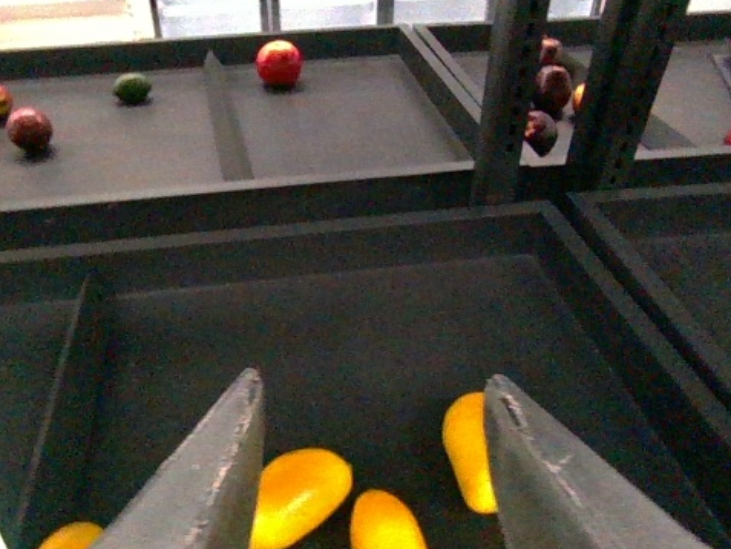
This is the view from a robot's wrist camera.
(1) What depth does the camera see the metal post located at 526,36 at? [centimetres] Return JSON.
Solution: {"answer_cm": 71.5}
